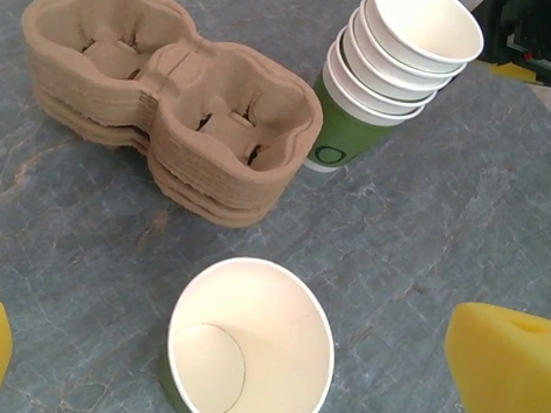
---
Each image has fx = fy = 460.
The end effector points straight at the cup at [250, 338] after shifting 0.6 in to the right and 6.8 in down.
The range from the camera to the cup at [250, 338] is 12.1 in.
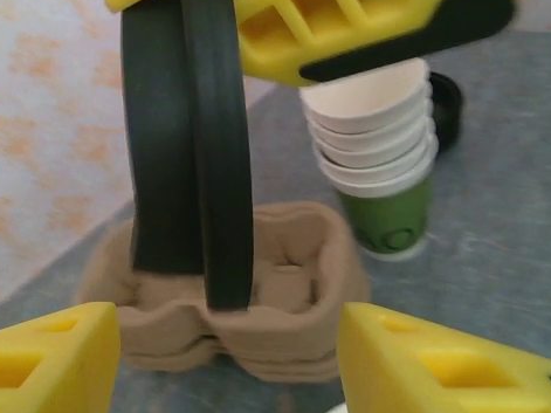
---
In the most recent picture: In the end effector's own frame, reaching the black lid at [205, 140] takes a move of 0.2 in to the left, 1.6 in up and 0.0 in forward.
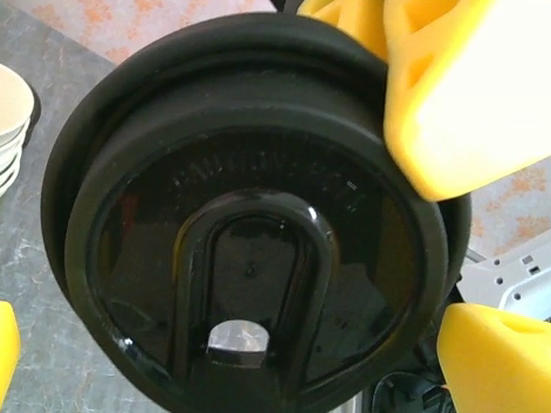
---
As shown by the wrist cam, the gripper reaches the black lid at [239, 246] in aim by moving up.
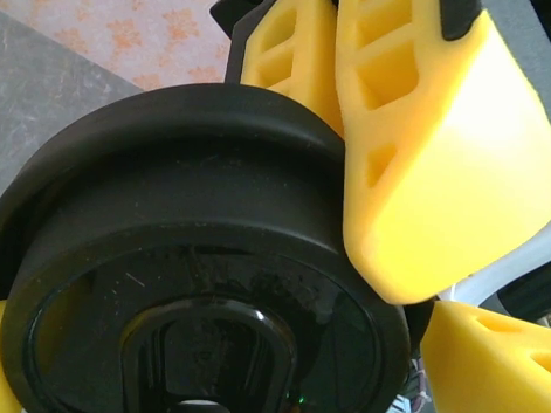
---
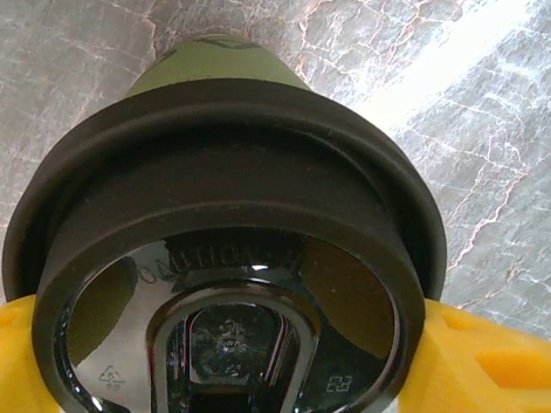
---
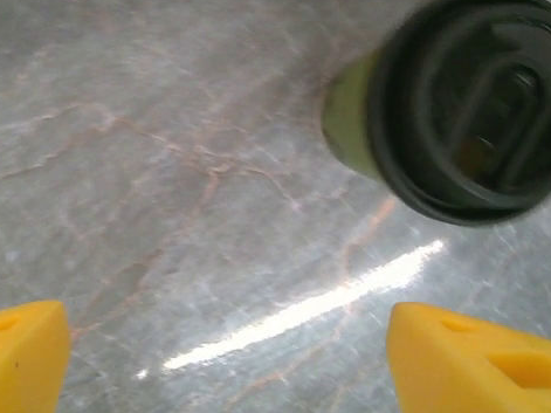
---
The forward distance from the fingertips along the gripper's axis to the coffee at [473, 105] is 3.2 in.
